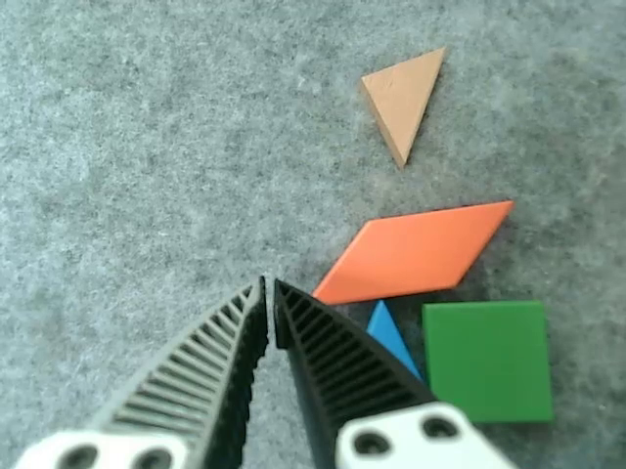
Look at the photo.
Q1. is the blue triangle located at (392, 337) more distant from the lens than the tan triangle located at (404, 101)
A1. no

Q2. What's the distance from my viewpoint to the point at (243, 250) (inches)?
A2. 6.0

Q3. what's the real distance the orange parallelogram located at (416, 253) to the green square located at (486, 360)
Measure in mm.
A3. 38

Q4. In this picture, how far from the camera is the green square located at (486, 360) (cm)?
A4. 13.4

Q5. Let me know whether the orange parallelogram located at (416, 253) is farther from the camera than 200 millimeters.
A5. no

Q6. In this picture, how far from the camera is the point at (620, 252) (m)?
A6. 0.147

